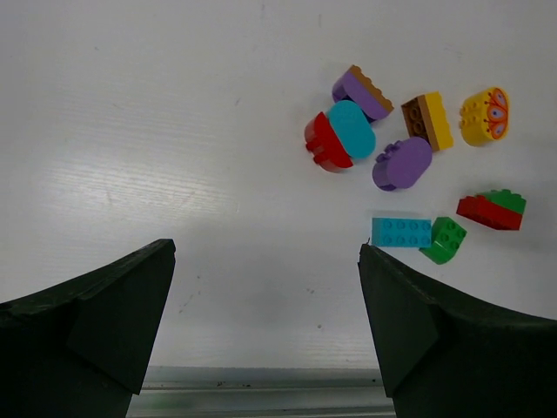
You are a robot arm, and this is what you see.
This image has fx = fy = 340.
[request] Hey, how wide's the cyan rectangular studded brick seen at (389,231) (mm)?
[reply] It measures about 30 mm.
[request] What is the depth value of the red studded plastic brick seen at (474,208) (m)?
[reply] The camera is 0.385 m from the red studded plastic brick seen at (474,208).
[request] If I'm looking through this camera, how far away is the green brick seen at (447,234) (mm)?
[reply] Around 382 mm.
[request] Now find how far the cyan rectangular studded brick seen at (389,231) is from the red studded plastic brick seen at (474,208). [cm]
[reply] 10.8 cm
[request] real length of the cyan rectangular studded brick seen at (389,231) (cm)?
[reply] It comes to about 6.7 cm.
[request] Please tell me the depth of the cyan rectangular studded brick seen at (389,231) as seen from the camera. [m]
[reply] Around 0.367 m.
